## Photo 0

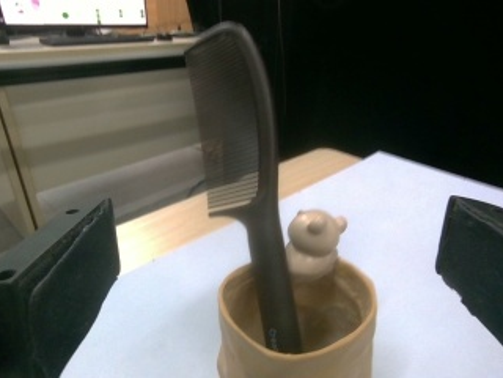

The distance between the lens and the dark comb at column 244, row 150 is 172 mm.
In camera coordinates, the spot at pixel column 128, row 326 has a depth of 232 mm.
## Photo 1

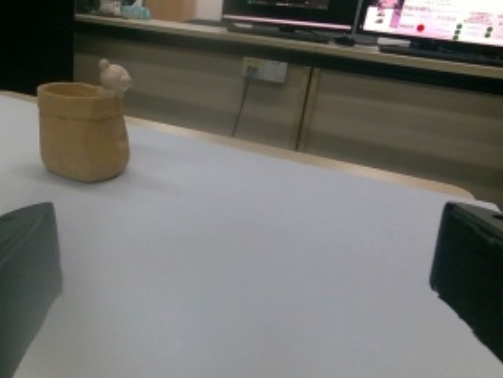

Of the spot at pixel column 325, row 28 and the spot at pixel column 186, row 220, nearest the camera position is the spot at pixel column 186, row 220.
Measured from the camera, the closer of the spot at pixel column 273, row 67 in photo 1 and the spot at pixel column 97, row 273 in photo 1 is the spot at pixel column 97, row 273 in photo 1.
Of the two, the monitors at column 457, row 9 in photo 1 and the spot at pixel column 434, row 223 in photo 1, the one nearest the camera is the spot at pixel column 434, row 223 in photo 1.
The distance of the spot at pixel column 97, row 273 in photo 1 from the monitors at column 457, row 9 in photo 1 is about 1729 mm.
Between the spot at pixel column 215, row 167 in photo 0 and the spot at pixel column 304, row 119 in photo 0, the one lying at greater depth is the spot at pixel column 304, row 119 in photo 0.
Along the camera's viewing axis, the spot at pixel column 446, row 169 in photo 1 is 1497 mm out.
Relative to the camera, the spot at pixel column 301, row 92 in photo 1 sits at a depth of 1508 mm.
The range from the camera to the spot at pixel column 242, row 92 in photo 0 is 169 mm.
